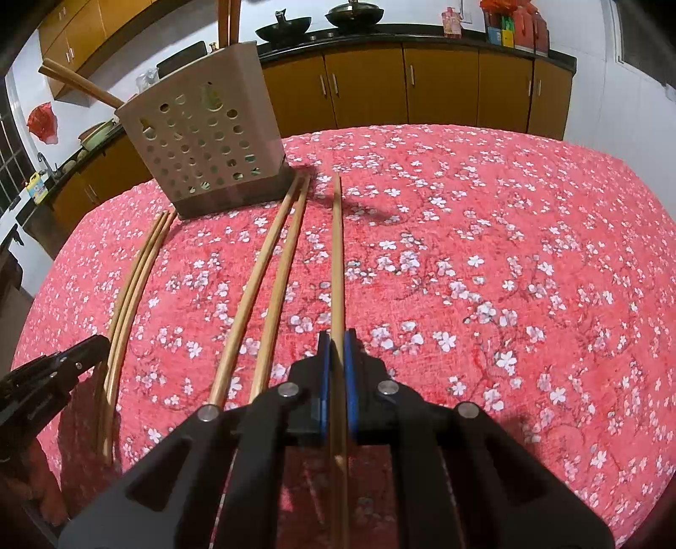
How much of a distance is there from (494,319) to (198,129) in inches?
9.74

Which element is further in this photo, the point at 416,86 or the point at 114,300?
the point at 416,86

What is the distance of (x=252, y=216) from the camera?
21.6cm

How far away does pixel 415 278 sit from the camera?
0.489 ft

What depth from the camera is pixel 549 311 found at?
116 millimetres

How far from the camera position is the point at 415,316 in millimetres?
134

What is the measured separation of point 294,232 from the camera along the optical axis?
0.185 m

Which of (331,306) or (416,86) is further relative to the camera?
(416,86)

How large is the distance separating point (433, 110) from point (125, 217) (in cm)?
140.3

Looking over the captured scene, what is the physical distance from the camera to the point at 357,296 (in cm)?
14.8

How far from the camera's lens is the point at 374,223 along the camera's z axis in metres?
0.185

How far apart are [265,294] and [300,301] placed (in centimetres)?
2.5

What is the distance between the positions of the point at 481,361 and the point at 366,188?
16.4 centimetres

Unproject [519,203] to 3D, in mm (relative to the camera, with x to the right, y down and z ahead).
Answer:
(159, -63, 179)

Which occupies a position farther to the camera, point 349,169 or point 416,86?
point 416,86

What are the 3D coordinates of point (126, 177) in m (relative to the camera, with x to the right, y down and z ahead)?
(-1.444, -0.672, 1.246)

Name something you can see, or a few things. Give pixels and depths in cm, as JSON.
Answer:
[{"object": "holder", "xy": [203, 139], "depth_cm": 17.2}, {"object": "single chopstick", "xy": [337, 262], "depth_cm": 16.3}]

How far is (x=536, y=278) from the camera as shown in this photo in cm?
13.2
